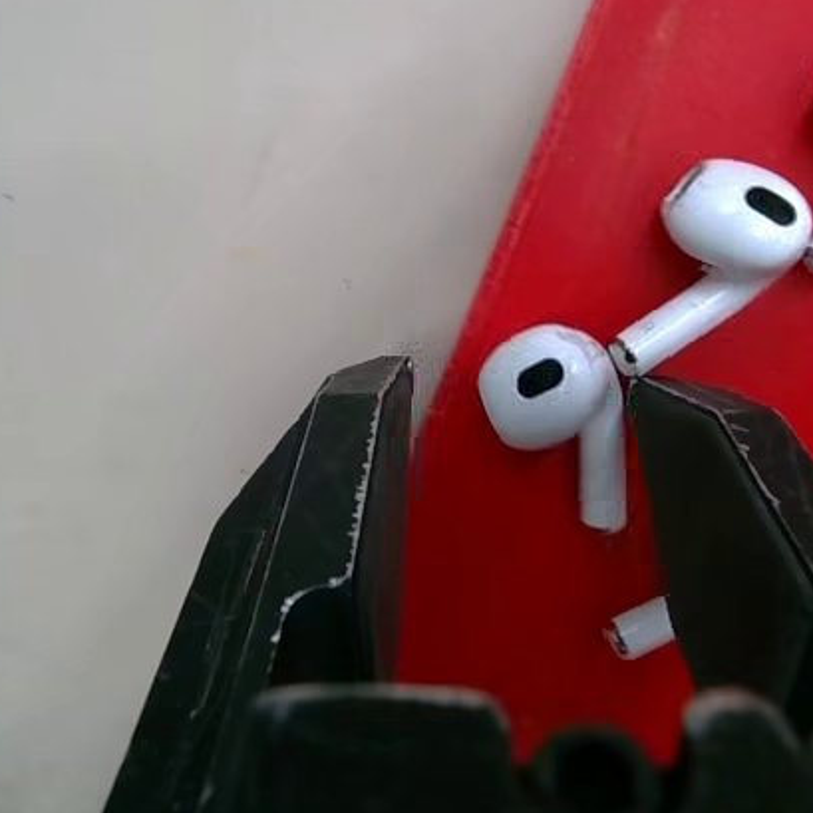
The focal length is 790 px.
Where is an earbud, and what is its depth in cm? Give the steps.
Pixel: (555, 400)
Edges: (500, 343), (623, 466)
Span in the image = sqrt((623 - 500)**2 + (466 - 343)**2) = 174 px
Real span ~ 2.4 cm
Distance = focal length * real span / span in the image = 790 * 2.4 / 174 = 10.9 cm
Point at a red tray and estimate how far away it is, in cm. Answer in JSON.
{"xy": [738, 106], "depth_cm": 11.1}
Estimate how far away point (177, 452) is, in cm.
11.7
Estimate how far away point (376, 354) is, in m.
0.116
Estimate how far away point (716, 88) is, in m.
0.111
